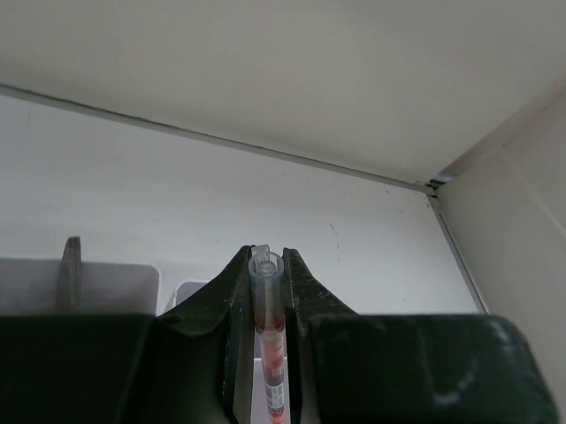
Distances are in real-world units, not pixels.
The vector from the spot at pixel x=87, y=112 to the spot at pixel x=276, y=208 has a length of 273 mm.
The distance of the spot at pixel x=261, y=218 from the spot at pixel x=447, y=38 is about 333 mm.
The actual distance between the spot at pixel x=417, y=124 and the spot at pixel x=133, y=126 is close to 434 mm.
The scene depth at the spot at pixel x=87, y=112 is 438 mm.
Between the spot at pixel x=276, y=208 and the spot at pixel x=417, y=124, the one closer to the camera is the spot at pixel x=276, y=208.
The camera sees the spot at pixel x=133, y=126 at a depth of 451 mm.
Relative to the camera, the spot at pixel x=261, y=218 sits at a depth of 463 mm.
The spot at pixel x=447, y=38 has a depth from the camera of 438 mm.
